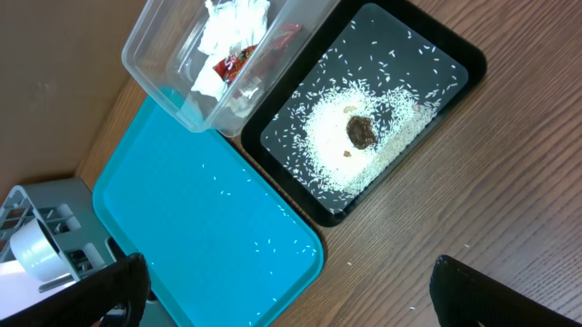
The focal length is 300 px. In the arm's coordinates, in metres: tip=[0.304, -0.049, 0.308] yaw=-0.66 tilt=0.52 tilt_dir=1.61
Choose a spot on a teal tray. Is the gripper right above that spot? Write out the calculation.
Teal tray: at (191, 210)
Spot straight below the gripper: (373, 180)
Error right in the picture ≈ -0.299 m
Error up in the picture ≈ -0.063 m
Picture right, in the arm's axes = (cos(yaw), sin(yaw)) = (cos(-0.66), sin(-0.66)) = (0.790, -0.613)
Picture up, in the arm's axes = (-sin(yaw), cos(yaw)) = (0.613, 0.790)
Move = error right × picture right + error up × picture up = -0.299 × (0.790, -0.613) + (-0.063) × (0.613, 0.790) = (-0.275, 0.134) m
Target = tip + move = (0.304, -0.049) + (-0.275, 0.134) = (0.029, 0.085) m
Length of the move = √((-0.275)² + 0.134²) = 0.306 m
Lined up (within 0.02 m)? 0.306 ≥ 0.02, so no
